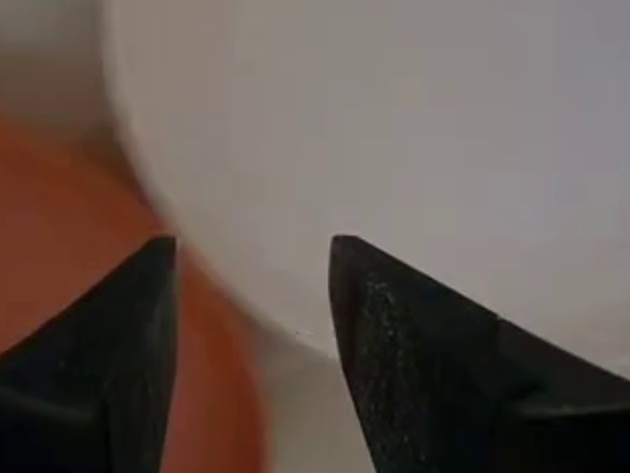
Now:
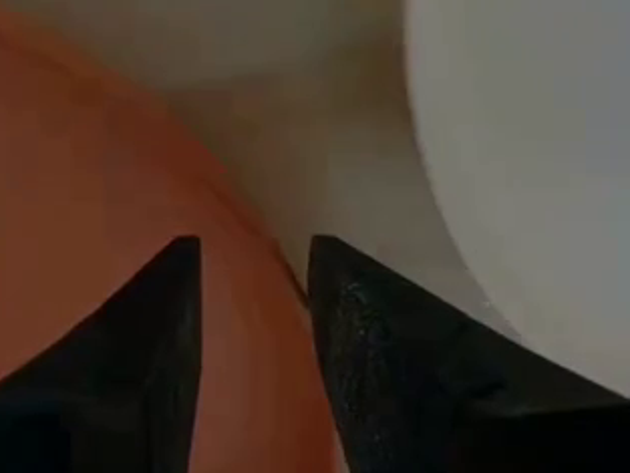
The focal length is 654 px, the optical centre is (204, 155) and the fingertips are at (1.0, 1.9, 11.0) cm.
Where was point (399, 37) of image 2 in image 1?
[116, 136]
